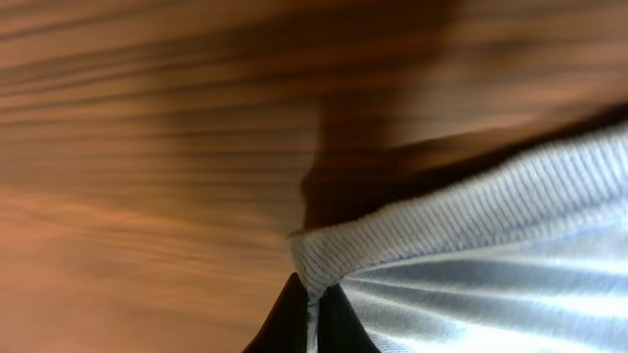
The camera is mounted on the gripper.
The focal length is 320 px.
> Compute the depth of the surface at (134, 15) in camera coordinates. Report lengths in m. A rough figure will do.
0.06 m, roughly.
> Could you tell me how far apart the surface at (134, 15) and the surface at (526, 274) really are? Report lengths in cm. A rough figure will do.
11 cm
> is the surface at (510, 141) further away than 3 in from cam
Nope
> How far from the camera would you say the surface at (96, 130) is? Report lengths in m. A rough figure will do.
Close to 0.09 m.
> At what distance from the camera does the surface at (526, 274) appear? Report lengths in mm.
Looks like 78 mm.
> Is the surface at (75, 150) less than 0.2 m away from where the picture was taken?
Yep
